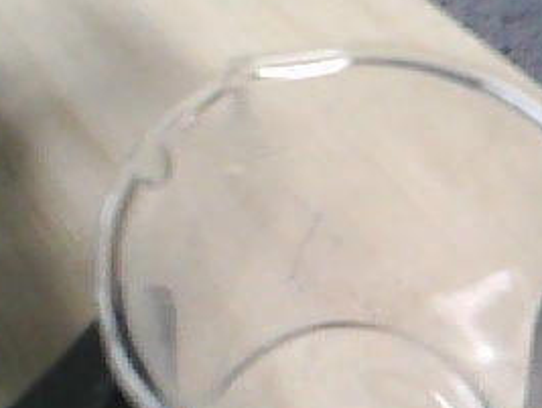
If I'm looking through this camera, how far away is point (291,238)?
0.128 m

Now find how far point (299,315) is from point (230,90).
0.039 m

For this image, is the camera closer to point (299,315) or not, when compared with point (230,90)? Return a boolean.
false

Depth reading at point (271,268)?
0.130 m

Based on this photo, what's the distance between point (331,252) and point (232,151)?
0.023 m

